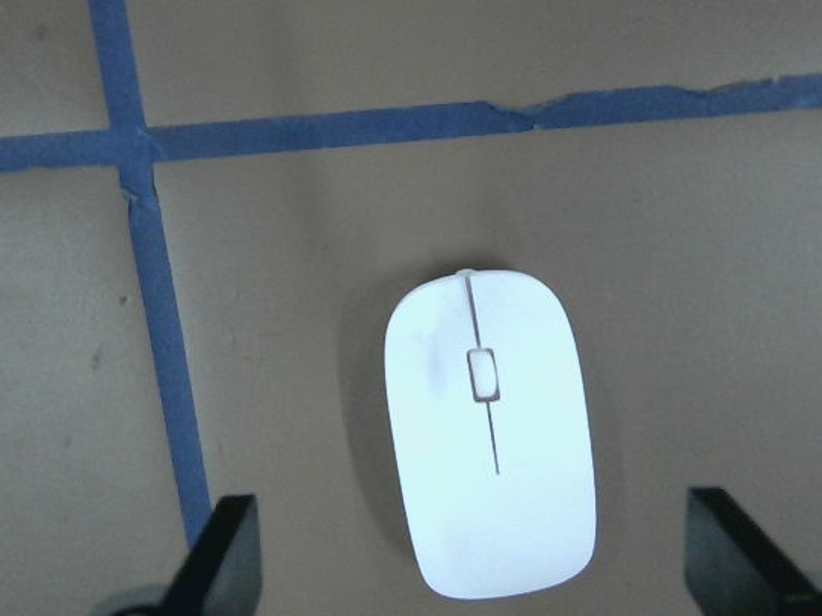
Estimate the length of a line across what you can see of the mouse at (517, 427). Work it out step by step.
Physical size ≈ 5.6 cm
Edge pixels: (394, 445), (586, 418)
Size in pixels = √((586 - 394)² + (445 - 418)²) = 194 px
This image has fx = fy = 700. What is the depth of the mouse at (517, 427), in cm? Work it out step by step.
Distance from the camera = focal length × physical size / size in pixels = 700 × 5.6 / 194 = 20.2 cm
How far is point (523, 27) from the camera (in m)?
0.195
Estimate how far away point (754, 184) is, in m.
0.209
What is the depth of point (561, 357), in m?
0.200
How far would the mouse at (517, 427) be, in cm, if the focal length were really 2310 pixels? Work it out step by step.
Distance from the camera = focal length × physical size / size in pixels = 2310 × 5.6 / 194 = 66.7 cm
